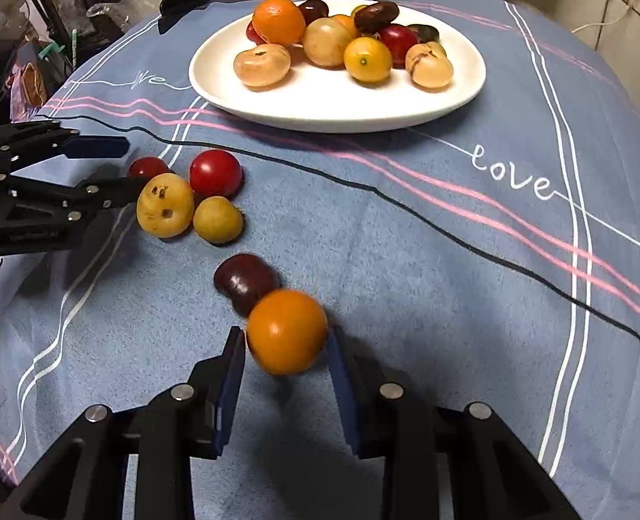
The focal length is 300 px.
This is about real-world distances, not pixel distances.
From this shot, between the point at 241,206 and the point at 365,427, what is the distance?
0.144 metres

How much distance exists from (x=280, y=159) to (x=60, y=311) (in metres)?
0.190

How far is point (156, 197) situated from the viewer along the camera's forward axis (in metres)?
0.149

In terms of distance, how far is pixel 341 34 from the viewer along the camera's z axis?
0.190m

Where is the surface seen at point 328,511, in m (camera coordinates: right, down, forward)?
(0.008, 0.116, 0.103)

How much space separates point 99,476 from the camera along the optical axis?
3.9 centimetres

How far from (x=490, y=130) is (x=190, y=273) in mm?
230

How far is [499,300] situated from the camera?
0.448 ft

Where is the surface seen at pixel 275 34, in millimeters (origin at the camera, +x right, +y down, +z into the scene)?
(-31, -181, 189)

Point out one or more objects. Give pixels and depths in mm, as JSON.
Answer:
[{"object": "dark plum-like fruit", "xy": [245, 282], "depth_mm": 135}, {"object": "small orange fruit", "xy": [286, 330], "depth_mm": 103}]

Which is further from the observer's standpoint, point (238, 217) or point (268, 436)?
point (238, 217)

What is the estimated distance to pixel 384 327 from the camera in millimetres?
138

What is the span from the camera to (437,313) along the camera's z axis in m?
0.136

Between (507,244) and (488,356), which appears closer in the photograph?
(488,356)

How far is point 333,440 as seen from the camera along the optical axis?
0.390ft

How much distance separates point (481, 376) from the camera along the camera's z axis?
12.3cm

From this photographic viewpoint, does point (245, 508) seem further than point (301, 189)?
No

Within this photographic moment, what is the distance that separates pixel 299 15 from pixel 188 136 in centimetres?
13.5
